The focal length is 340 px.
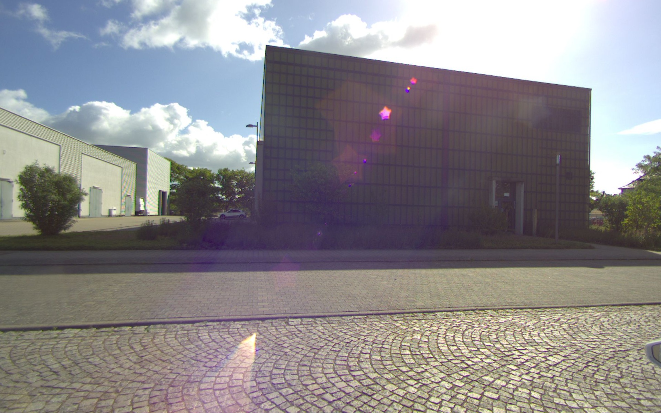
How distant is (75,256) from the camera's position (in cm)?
826

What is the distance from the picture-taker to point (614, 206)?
20651 millimetres

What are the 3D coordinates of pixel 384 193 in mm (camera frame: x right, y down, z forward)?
(3157, -886, 20783)

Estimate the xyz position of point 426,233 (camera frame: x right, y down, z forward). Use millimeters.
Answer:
(3778, 938, 13716)

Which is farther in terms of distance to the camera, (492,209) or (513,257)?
(492,209)

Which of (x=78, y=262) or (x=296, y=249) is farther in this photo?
(x=296, y=249)

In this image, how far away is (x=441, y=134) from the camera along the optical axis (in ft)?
71.3

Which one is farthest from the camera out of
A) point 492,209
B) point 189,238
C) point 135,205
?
point 135,205

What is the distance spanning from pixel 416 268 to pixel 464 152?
638 inches

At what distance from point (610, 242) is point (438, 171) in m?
9.36

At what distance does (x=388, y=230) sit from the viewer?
14261 millimetres

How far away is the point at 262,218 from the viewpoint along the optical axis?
623 inches

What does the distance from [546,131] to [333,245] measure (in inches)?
779

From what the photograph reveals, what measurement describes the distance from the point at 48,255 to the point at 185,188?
5671 millimetres

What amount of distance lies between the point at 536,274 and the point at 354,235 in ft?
21.9

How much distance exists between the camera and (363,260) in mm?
9090

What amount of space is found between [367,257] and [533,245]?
812 centimetres

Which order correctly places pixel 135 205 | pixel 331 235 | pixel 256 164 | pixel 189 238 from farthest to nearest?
pixel 135 205 > pixel 256 164 > pixel 331 235 > pixel 189 238

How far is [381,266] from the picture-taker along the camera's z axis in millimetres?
8266

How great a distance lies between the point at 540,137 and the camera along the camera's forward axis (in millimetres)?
23445

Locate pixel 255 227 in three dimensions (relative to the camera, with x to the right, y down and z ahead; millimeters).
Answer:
(-2950, 666, 12937)

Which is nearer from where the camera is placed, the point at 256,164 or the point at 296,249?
the point at 296,249

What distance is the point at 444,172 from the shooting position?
2184 cm
